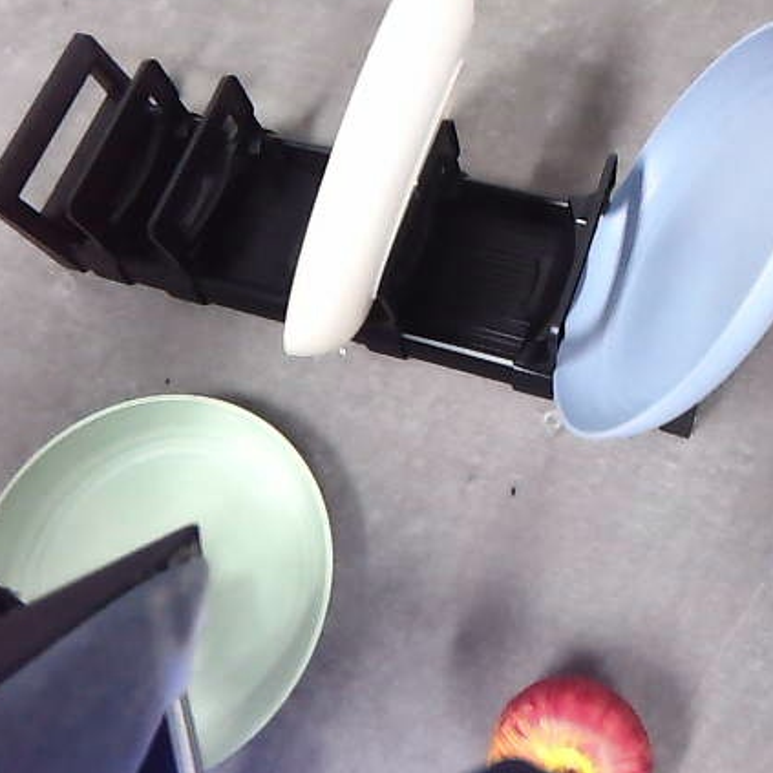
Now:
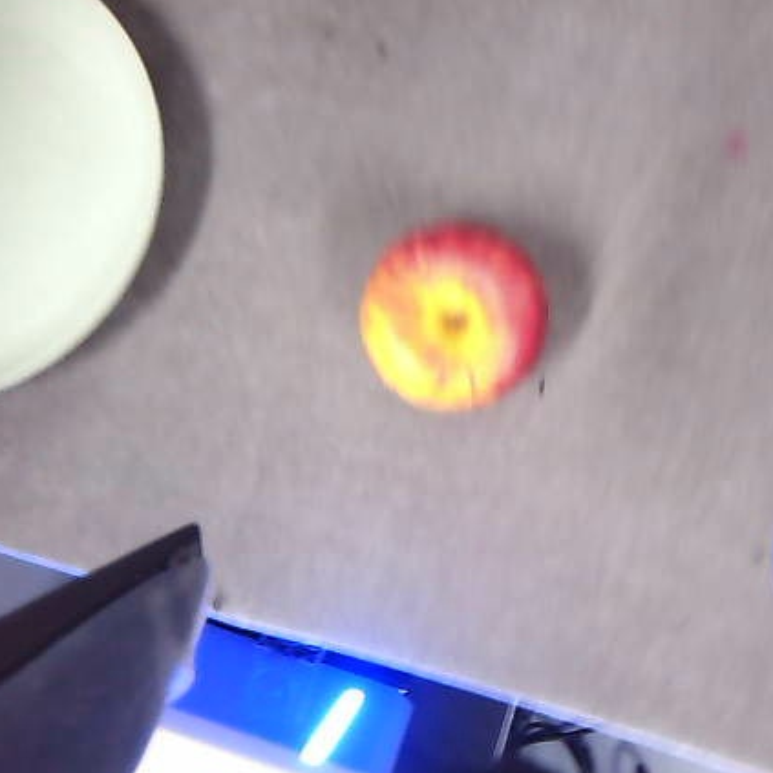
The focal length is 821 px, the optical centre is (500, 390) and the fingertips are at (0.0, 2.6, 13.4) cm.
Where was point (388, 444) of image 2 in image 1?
out of view
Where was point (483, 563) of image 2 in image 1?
out of view
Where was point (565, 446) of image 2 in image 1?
out of view
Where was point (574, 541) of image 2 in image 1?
out of view
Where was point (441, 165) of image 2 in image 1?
[557, 593]
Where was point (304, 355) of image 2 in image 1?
[429, 765]
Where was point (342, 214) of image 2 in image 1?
[470, 631]
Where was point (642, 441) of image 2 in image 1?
out of view
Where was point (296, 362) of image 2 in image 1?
[422, 772]
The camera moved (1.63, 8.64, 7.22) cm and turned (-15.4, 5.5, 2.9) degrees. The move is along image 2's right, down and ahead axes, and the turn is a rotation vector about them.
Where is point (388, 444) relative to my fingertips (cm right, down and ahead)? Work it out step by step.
In image 1: out of view, so can't triangulate
Depth: about 35.2 cm
Right of the camera = (x - centre x) * depth / focal length = (388 - 500) * 35.2 / 821 = -4.8 cm
Down from the camera = (y - centre y) * depth / focal length = (444 - 390) * 35.2 / 821 = 2.3 cm
From the fingertips = (right, down, depth) - fingertips = (-4.8, 2.3, 35.2) - (0.0, 2.6, 13.4) = (-4.8, -0.3, 21.8) cm
Between the fingers? no
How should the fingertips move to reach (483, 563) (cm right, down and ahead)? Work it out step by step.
In image 1: out of view, so can't triangulate
Depth: about 34.6 cm
Right of the camera = (x - centre x) * depth / focal length = (483 - 500) * 34.6 / 821 = -0.7 cm
Down from the camera = (y - centre y) * depth / focal length = (563 - 390) * 34.6 / 821 = 7.3 cm
From the fingertips = (right, down, depth) - fingertips = (-0.7, 7.3, 34.6) - (0.0, 2.6, 13.4) = (-0.7, 4.7, 21.2) cm
Between the fingers? no
